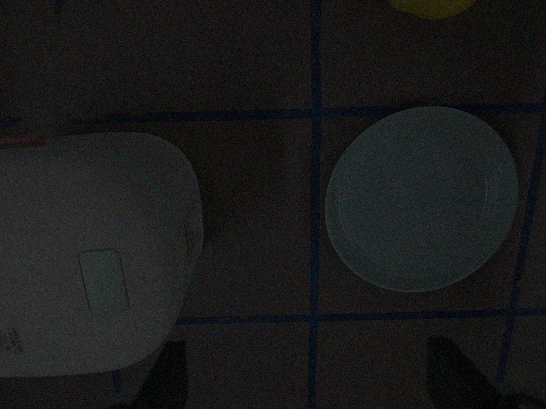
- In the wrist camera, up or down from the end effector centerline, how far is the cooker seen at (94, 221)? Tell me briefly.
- Should be 4.0 cm up.
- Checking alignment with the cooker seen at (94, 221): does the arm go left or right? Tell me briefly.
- Hmm, left.
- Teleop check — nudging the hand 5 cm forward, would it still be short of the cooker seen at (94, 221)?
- Yes
